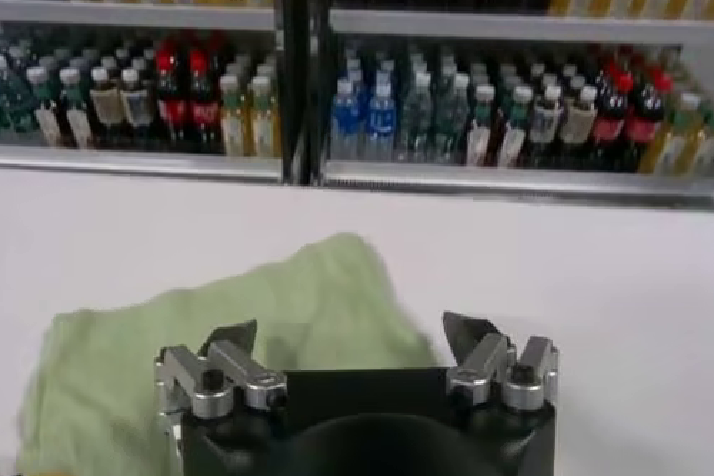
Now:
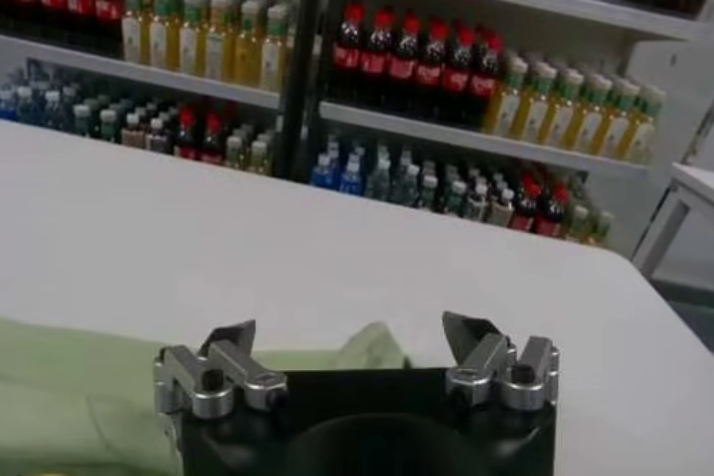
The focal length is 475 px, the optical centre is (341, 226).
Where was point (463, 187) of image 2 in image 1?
[528, 95]
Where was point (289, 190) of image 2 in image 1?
[307, 208]
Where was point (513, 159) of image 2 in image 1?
[592, 45]
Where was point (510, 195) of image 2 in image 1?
[592, 94]
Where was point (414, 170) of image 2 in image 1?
[462, 82]
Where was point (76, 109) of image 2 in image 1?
[30, 74]
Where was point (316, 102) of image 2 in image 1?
[323, 9]
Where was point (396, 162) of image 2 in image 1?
[436, 73]
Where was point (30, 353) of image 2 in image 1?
out of view
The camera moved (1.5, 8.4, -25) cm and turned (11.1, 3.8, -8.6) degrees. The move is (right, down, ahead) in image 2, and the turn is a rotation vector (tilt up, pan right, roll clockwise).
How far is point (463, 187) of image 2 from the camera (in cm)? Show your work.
Match in image 1: (528, 95)
Lens distortion: small
Without the rotation = (528, 95) rotated by (-11.1, -3.8, 8.6) degrees = (498, 217)
Shift in x = 498 - 463 = 35 px
Pixels from centre = 498 - 341 = 157 px
Depth = (focal length · move right - pixels from centre · move ahead) / shift = (475 · 1.5 - 157 · (-25)) / 35 = (712.5 - (-3925)) / 35 = 4637.5 / 35 = 132.5 cm
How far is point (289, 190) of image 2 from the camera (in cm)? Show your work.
Match in image 1: (307, 208)
Lens distortion: small
Without the rotation = (307, 208) rotated by (-11.1, -3.8, 8.6) degrees = (271, 293)
Shift in y = 293 - 190 = 103 px
Pixels from centre = 293 - 226 = 67 px
Depth = (focal length · move down - pixels from centre · move ahead) / shift = (475 · 8.4 - 67 · (-25)) / 103 = (3990 - (-1675)) / 103 = 5665 / 103 = 55.0 cm
